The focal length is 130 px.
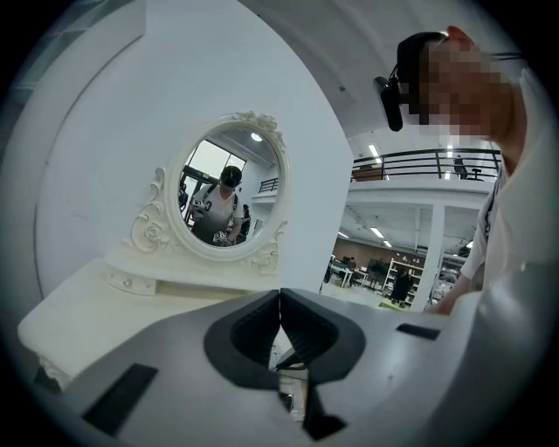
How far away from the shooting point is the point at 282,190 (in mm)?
664

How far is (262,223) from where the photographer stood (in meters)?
0.640

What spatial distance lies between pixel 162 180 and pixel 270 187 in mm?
465

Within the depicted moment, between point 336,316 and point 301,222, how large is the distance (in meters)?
0.722

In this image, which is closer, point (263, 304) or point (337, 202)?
point (263, 304)

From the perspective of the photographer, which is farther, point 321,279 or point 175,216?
point 321,279

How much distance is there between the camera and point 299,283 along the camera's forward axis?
0.845 metres

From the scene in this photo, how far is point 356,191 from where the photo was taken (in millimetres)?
2800

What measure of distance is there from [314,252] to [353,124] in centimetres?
479.7

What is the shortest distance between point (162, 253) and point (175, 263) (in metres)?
0.064

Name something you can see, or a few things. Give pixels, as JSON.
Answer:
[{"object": "ornate oval mirror", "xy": [230, 194]}]

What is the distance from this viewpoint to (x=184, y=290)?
0.423 meters

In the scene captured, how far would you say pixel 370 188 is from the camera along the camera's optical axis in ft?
8.023

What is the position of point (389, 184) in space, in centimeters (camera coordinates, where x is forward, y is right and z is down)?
(211.2, 220.1, -78.0)

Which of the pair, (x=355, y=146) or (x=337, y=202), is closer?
(x=337, y=202)

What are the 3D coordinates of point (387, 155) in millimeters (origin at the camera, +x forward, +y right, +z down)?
(2461, 2627, -1654)

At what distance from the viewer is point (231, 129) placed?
485 millimetres

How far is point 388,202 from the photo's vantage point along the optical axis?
7.327ft
